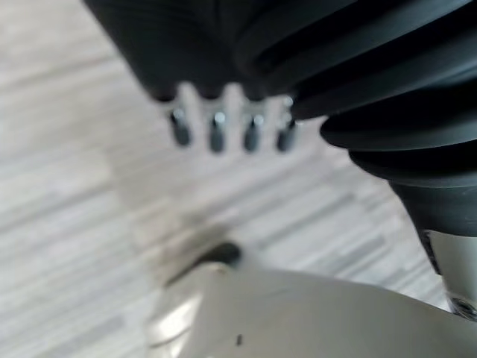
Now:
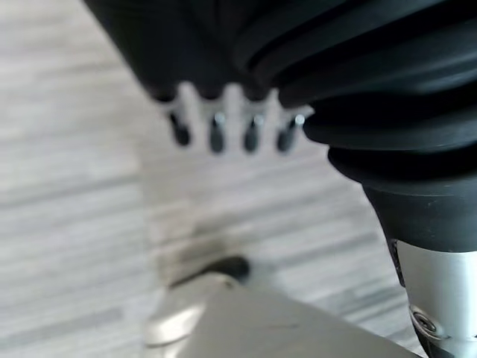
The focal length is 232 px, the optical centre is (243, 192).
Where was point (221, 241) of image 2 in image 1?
[209, 231]
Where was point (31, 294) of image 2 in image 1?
[25, 322]
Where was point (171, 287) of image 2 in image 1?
[166, 286]
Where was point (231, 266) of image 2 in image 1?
[222, 253]
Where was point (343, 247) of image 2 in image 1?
[324, 213]
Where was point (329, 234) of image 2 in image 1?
[310, 203]
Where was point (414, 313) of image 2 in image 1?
moved
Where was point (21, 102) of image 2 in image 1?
out of view
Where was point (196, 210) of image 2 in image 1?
[177, 206]
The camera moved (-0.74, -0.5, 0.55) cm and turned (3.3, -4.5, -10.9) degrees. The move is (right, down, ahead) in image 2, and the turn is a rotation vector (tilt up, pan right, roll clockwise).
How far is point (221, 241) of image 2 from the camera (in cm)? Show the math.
In image 1: (209, 231)
Lens distortion: small
Corrected for the turn = (209, 231) rotated by (-3.3, 4.5, 10.9) degrees = (219, 239)
Disparity in x = 219 - 221 = -2 px, too small to triangulate
Estimated depth ≈ 54.8 cm
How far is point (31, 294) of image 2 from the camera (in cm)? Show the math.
In image 1: (25, 322)
Lens distortion: small
Corrected for the turn = (25, 322) rotated by (-3.3, 4.5, 10.9) degrees = (31, 289)
Disparity in y = 289 - 294 = -5 px, too small to triangulate
Estimated depth ≈ 45.1 cm
